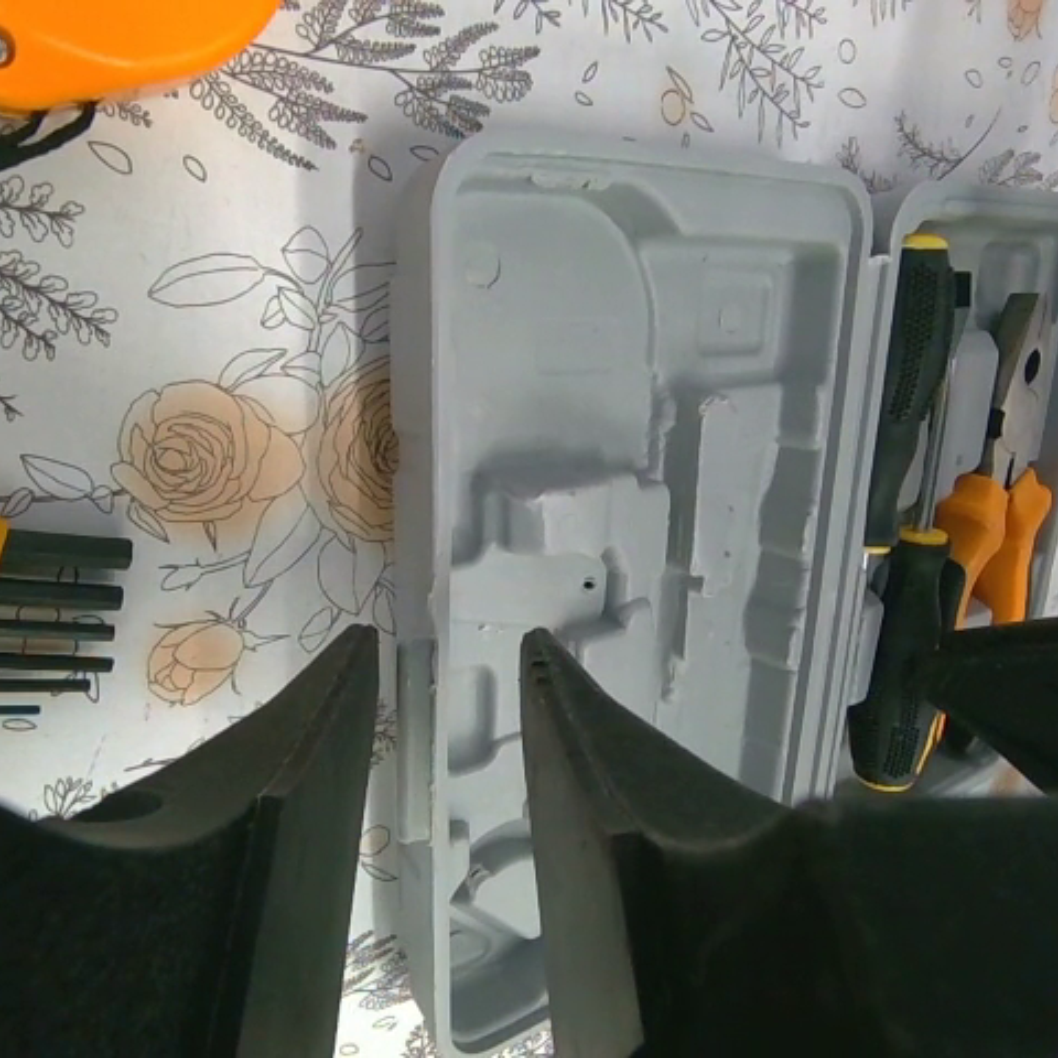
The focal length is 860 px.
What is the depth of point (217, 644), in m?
0.164
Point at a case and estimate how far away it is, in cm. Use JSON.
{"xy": [640, 331], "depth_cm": 18.9}
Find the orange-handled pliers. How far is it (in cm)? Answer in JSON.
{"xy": [997, 508], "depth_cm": 26.3}
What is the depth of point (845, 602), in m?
0.237
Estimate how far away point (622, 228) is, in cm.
18.0
